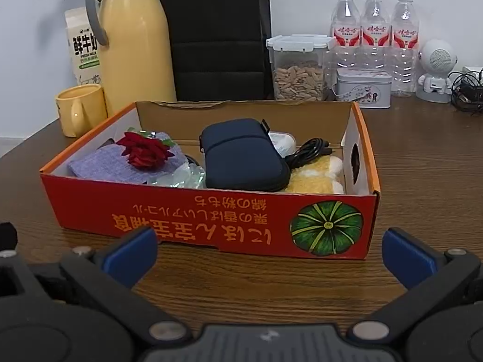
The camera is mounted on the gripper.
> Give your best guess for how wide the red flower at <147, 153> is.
roughly 50 millimeters
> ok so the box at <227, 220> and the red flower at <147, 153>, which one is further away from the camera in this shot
the red flower
